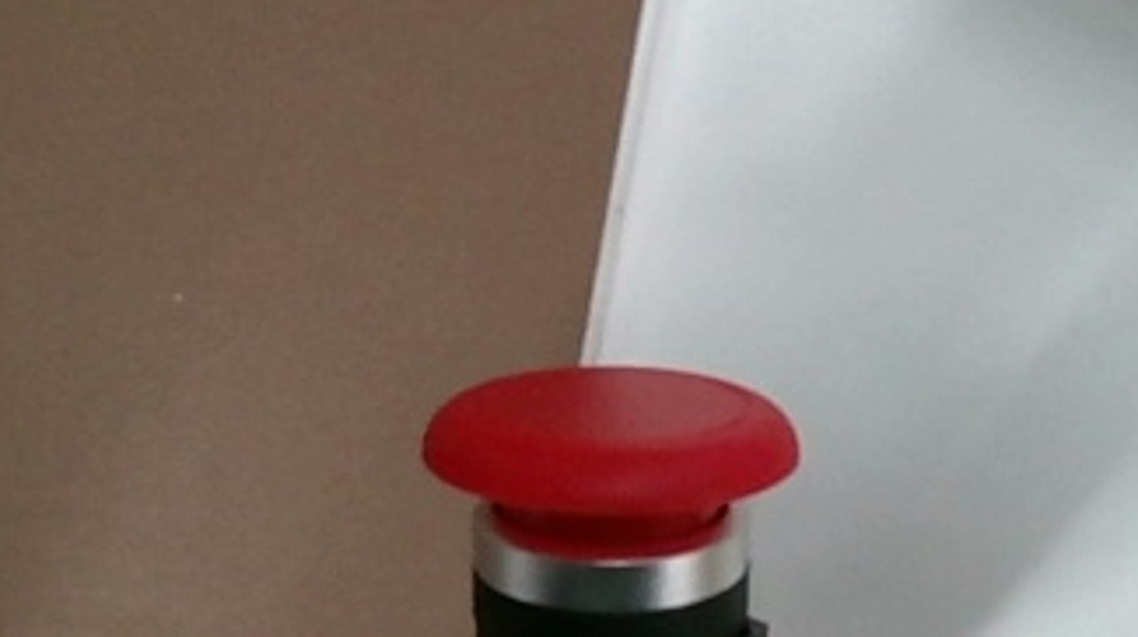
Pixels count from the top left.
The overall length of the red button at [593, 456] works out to 0.04m.
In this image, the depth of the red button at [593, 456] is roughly 0.14m.
